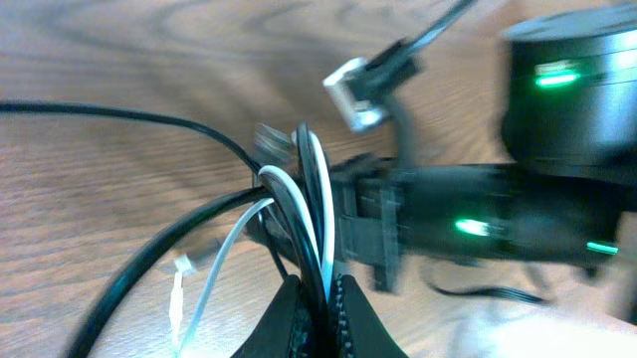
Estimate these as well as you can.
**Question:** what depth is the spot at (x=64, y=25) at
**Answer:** 28.6 cm

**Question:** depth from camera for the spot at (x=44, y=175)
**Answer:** 25.3 cm

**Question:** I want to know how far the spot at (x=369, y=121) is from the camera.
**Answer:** 18.7 cm

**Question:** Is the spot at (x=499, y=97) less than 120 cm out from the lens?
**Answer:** yes

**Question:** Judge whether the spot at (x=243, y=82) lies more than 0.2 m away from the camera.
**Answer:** yes

